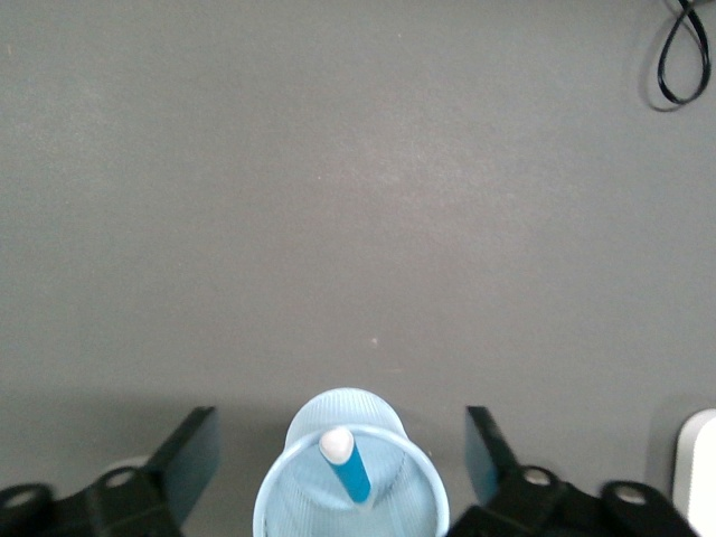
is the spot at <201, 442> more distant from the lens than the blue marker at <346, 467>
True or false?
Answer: false
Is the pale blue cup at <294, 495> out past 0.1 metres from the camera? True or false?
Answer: true
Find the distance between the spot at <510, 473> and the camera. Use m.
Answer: 0.110 metres
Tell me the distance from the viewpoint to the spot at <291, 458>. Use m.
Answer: 0.182 metres
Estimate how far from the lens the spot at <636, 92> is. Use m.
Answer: 0.313 metres
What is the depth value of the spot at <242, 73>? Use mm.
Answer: 292 millimetres
